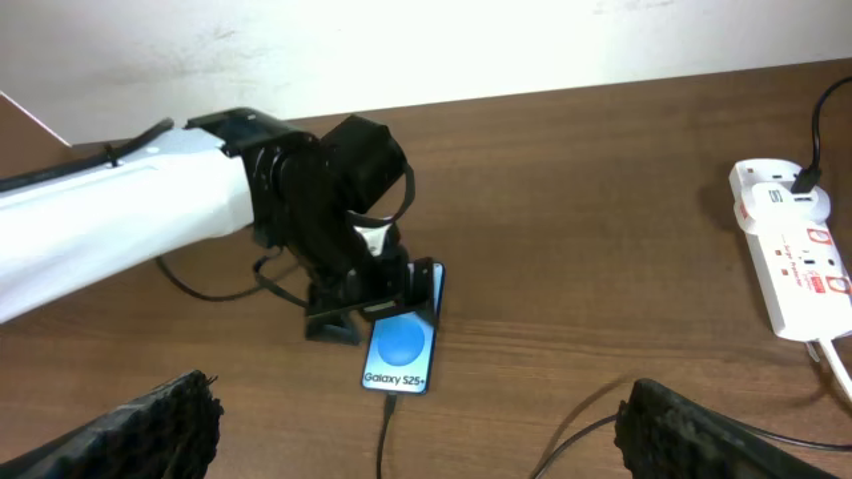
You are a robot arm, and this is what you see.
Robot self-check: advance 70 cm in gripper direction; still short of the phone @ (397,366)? No
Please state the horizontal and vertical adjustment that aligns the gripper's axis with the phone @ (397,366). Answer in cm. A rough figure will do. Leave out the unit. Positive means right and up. (-3, -25)
